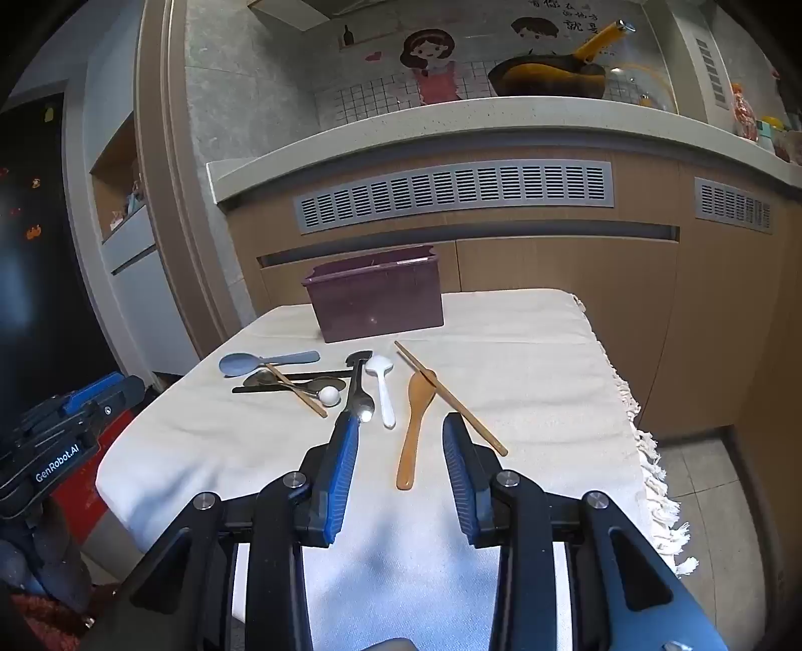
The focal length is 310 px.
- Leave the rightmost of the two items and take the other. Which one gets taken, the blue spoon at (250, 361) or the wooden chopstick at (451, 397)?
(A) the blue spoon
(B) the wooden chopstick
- (A) the blue spoon
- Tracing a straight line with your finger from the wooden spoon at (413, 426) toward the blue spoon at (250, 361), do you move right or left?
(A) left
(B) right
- (A) left
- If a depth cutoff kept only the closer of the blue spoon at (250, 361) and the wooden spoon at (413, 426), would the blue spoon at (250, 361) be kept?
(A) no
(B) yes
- (A) no
